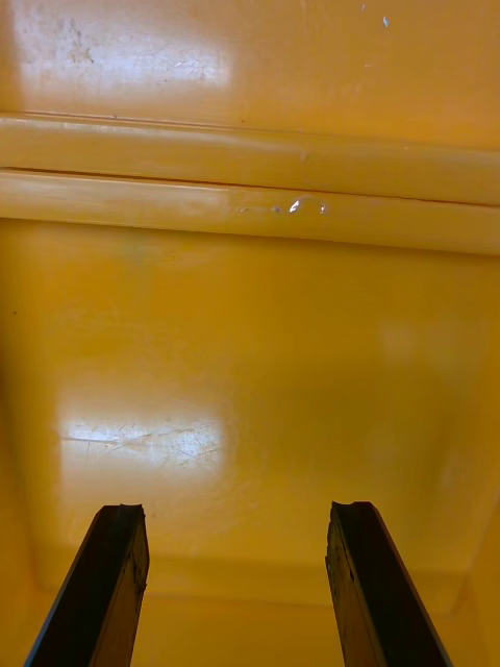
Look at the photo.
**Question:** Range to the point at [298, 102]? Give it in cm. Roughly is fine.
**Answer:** 18 cm.

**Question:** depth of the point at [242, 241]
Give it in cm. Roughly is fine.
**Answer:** 20 cm.

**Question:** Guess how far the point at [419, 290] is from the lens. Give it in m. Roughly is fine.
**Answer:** 0.20 m.

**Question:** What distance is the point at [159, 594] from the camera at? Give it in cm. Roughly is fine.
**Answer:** 29 cm.

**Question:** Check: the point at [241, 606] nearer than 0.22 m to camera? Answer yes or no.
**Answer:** No.

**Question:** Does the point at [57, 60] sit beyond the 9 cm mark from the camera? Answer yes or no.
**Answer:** Yes.

